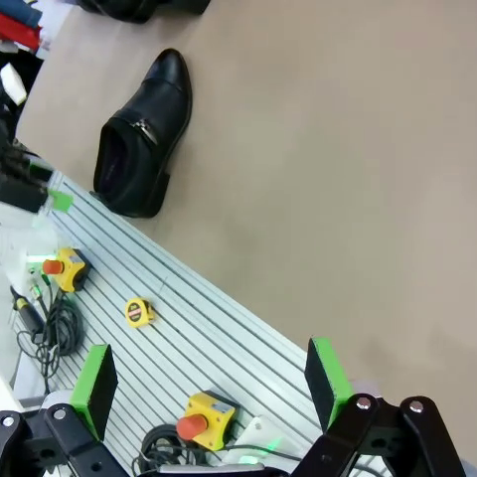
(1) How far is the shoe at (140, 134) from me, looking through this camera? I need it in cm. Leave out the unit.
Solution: 46.6
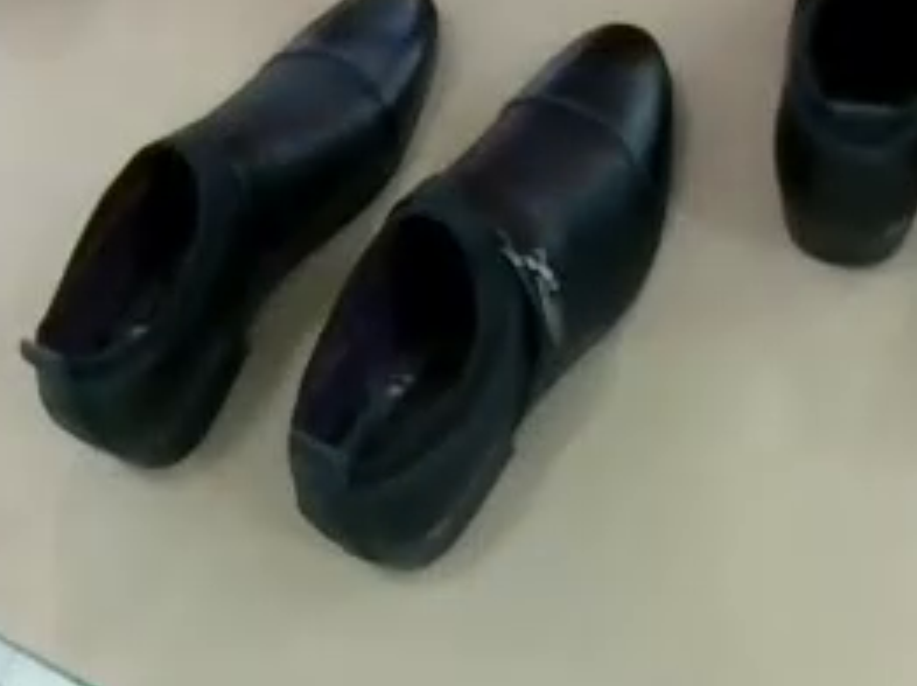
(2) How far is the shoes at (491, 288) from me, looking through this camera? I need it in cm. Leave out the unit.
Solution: 47.3
